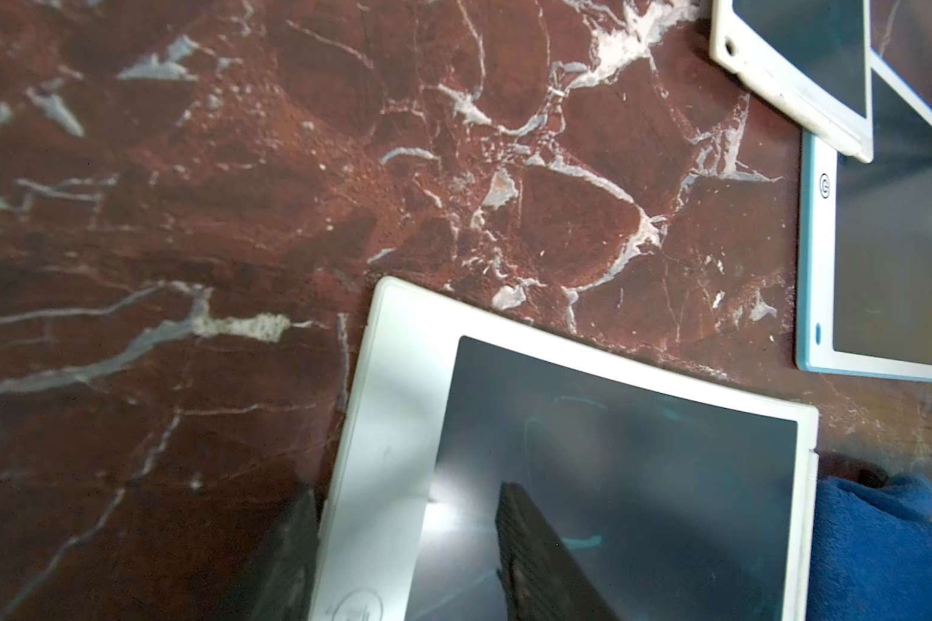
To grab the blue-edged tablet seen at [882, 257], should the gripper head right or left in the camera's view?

right

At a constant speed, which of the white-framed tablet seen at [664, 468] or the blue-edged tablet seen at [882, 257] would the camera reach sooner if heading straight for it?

the white-framed tablet

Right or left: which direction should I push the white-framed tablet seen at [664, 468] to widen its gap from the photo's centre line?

right

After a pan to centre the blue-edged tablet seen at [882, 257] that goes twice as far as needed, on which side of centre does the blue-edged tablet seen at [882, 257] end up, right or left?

left

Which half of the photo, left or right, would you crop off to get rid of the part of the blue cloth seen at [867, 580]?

right

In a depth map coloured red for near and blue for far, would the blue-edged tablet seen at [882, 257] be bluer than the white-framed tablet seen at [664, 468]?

yes

